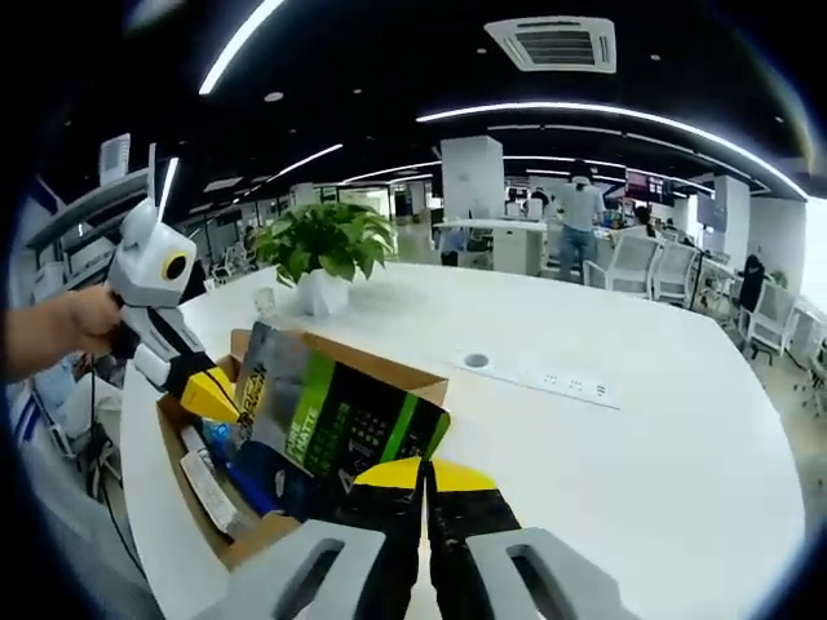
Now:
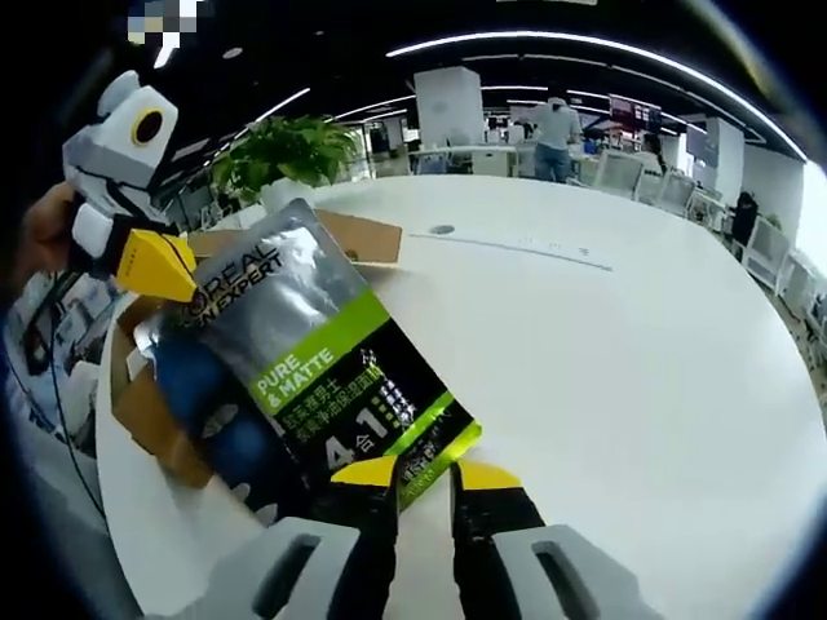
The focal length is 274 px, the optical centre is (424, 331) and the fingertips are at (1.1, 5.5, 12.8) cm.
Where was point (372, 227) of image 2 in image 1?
[420, 376]
